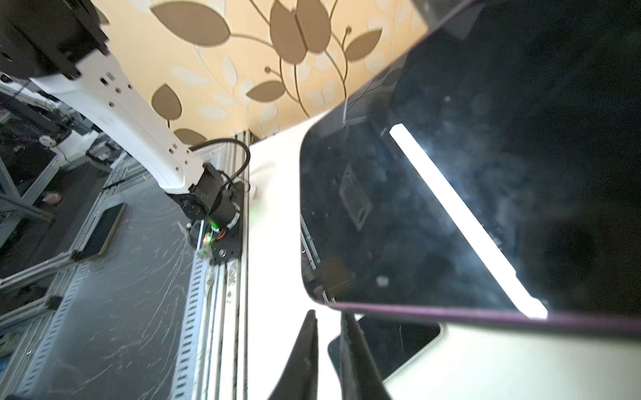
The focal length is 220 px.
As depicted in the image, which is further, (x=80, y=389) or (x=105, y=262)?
(x=105, y=262)

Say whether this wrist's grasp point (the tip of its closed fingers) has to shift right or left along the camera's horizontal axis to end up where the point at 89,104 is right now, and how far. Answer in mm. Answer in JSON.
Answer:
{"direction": "left", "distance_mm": 267}

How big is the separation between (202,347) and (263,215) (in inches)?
9.63

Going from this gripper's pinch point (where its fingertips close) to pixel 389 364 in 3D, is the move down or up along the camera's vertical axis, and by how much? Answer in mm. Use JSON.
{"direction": "down", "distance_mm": 152}

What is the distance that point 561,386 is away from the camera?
23.7cm

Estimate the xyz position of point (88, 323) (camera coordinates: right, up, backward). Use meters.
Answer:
(-0.521, -0.260, -0.487)

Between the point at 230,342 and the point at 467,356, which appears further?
the point at 230,342

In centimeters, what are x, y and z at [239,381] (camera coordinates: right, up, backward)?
(-13.5, -26.3, -33.7)

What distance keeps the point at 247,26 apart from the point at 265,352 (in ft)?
2.089

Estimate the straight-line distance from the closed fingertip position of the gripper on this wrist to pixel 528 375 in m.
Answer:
0.303

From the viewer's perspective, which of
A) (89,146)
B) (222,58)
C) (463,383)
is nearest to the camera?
(463,383)

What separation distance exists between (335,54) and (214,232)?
52.8 centimetres

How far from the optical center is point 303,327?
82mm

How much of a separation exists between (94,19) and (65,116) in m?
1.097

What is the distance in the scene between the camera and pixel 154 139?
31.7cm

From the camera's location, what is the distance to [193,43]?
1.743ft

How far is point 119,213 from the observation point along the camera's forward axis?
2.212 feet

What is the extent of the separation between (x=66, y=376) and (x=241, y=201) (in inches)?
17.33

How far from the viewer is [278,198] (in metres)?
0.516

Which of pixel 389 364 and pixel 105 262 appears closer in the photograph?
pixel 389 364

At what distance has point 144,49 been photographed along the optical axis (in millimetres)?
521

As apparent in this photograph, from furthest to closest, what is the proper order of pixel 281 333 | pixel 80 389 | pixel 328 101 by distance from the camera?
1. pixel 328 101
2. pixel 80 389
3. pixel 281 333

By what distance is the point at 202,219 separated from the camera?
451 mm

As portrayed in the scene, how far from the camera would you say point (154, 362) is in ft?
1.284

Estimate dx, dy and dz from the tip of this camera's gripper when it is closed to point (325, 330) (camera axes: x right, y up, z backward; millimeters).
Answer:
(-5, -143, -247)

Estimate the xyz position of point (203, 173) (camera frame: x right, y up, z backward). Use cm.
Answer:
(-22.8, 3.7, -40.7)

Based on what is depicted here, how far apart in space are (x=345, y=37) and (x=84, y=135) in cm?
122.5
